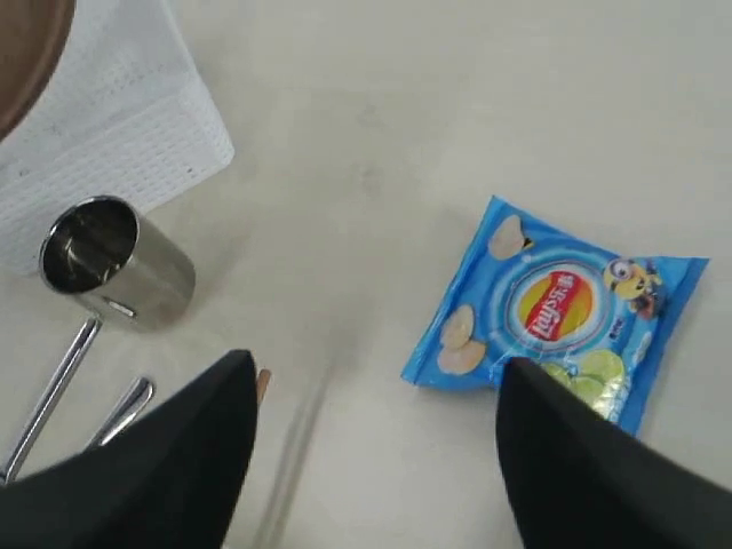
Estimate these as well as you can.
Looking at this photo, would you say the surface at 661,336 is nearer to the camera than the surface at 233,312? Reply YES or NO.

YES

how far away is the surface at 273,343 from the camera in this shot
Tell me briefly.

Maybe 15.1 inches.

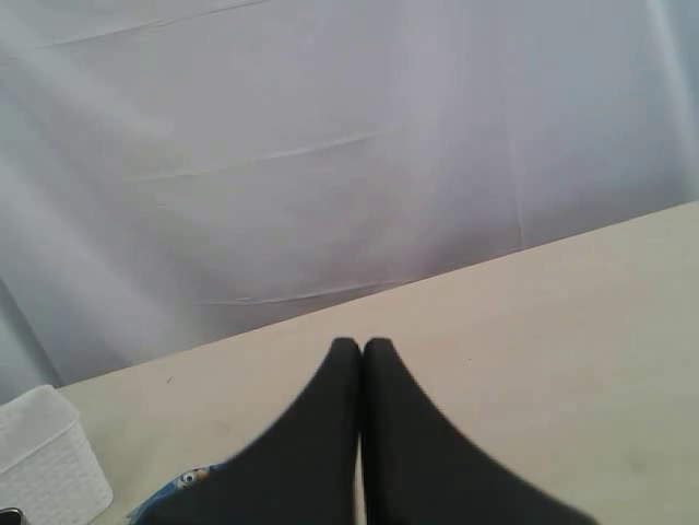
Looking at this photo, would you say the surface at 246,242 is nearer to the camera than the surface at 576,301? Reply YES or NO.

NO

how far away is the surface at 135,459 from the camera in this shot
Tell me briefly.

Maybe 21.7 inches.

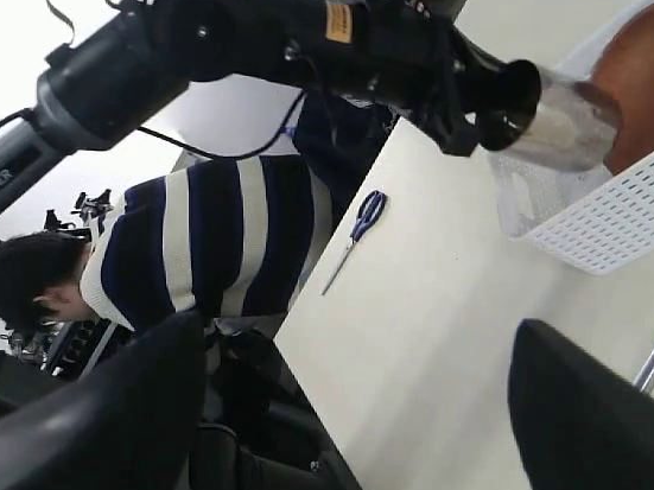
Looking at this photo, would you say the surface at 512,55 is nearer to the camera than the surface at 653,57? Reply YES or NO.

NO

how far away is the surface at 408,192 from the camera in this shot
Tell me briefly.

Maybe 30.7 inches.

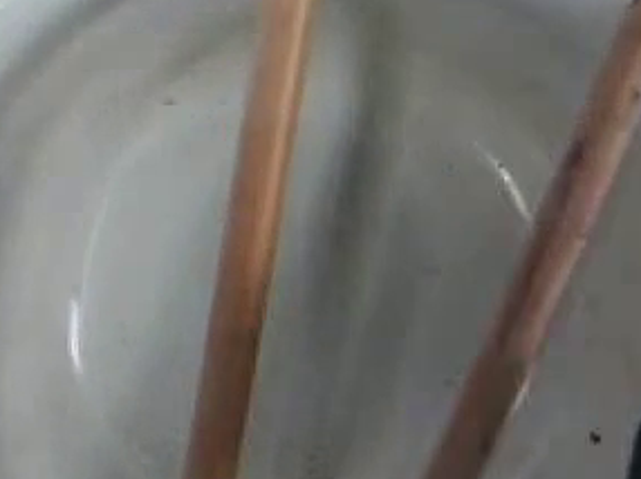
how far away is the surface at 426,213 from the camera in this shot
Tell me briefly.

Maybe 7.2 inches.

